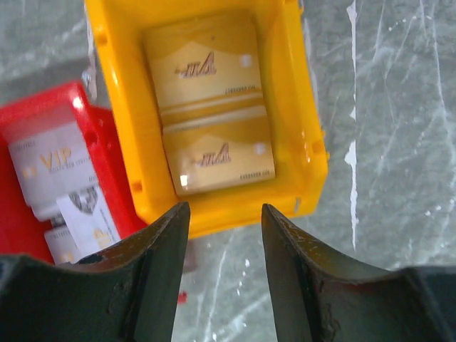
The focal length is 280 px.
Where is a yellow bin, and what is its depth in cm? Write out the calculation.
Location: (121, 21)
Edge pixels: (116, 123), (311, 89)
Size in pixels = √((311 - 116)² + (123 - 89)²) = 198 px
Physical size ≈ 11.7 cm
Depth = focal length · physical size / size in pixels = 280 · 11.7 / 198 = 16.5 cm
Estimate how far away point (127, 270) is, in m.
0.06
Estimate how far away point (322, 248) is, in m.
0.09
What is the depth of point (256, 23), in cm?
21.3
